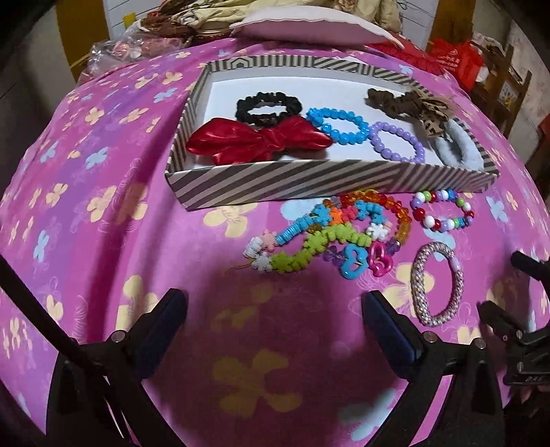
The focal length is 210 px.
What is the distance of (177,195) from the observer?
0.405 ft

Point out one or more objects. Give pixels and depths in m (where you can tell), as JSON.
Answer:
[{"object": "sparkly silver-pink bangle", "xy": [437, 282]}, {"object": "leopard-print bow", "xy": [413, 107], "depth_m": 0.188}, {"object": "red bow", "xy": [258, 141], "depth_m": 0.140}, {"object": "black scrunchie", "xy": [268, 107], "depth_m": 0.199}, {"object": "pale blue fluffy band", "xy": [457, 148]}, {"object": "purple bead bracelet", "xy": [397, 146]}]

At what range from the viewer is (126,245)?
5.02 inches

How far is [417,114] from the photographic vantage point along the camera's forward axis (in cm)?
19.8

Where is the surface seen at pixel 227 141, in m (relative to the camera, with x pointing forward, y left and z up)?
(0.139, 0.034, 0.064)

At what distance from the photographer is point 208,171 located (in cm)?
11.0

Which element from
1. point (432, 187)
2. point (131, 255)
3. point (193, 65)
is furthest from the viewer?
point (193, 65)

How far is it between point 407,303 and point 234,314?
108 millimetres

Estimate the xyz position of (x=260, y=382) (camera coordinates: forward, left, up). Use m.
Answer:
(0.092, 0.008, -0.080)

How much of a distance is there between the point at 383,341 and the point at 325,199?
0.307 feet

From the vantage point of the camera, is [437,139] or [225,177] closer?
[225,177]

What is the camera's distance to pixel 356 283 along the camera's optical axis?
11.9 centimetres

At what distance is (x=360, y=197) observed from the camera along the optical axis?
141 millimetres

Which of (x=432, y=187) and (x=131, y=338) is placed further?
(x=432, y=187)

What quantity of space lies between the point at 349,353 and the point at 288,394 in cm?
4.1

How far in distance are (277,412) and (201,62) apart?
0.511 m

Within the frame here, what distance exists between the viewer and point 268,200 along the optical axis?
14.4cm

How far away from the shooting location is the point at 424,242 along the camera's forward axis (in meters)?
0.133
